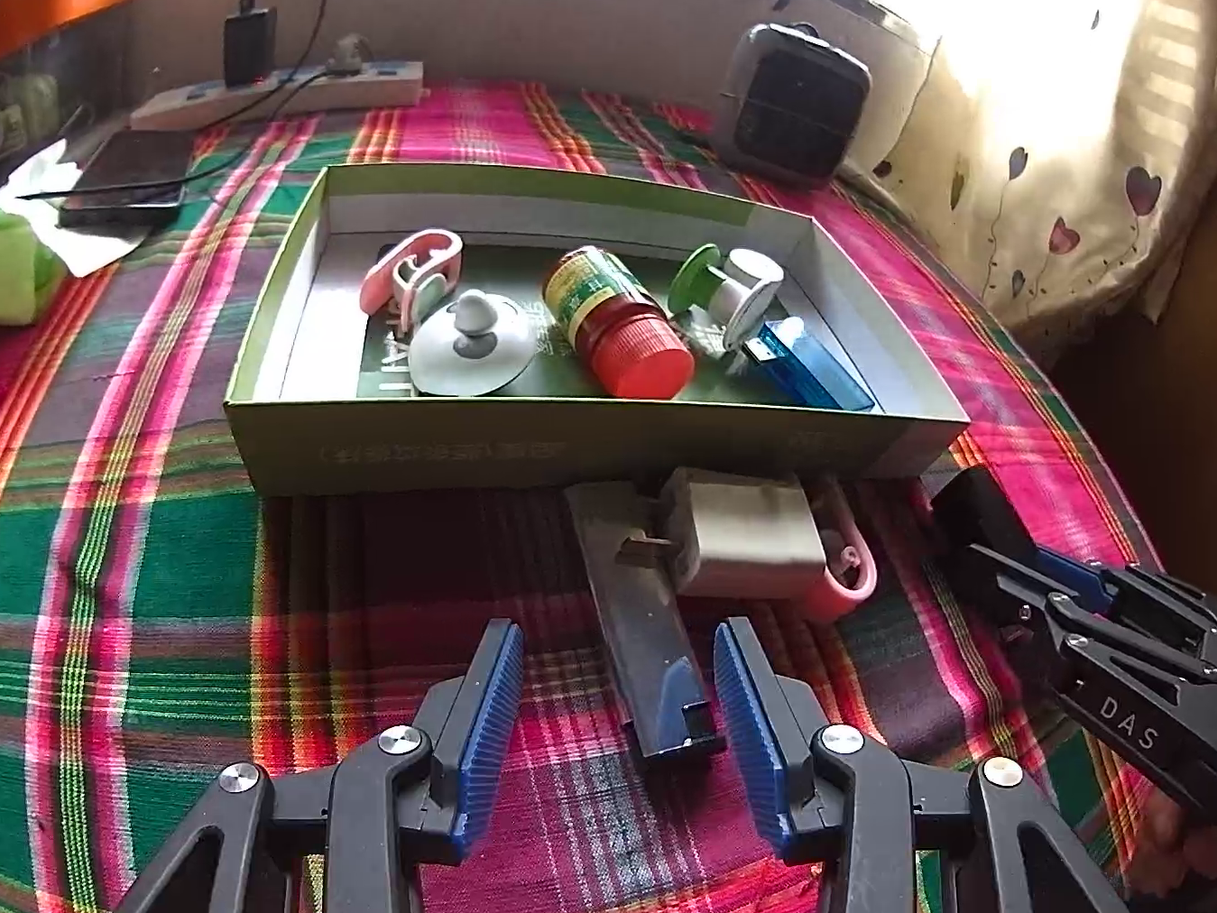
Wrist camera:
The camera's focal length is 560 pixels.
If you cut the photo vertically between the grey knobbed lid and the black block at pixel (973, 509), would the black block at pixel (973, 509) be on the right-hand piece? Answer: yes
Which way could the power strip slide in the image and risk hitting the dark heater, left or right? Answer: right
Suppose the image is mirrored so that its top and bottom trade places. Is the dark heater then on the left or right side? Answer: right
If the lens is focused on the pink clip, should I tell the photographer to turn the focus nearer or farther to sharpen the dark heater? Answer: farther
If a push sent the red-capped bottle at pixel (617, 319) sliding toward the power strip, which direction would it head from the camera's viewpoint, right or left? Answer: left
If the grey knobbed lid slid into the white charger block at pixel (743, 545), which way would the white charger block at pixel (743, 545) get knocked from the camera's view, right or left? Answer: right
